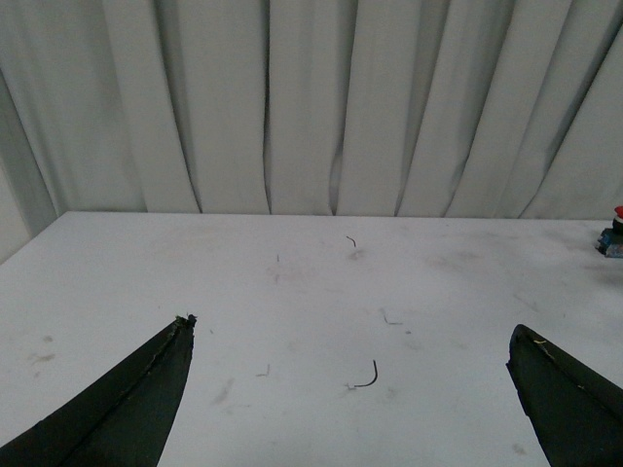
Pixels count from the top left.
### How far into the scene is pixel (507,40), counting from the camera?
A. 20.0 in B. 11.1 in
A

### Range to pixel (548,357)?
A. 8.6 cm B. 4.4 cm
A

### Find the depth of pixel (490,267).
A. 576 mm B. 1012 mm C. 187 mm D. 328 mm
A

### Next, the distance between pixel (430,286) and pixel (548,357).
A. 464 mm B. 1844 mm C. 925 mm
A

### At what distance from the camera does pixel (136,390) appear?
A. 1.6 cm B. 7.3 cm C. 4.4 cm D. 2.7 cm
B

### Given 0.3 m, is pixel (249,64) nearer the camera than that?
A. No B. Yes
A

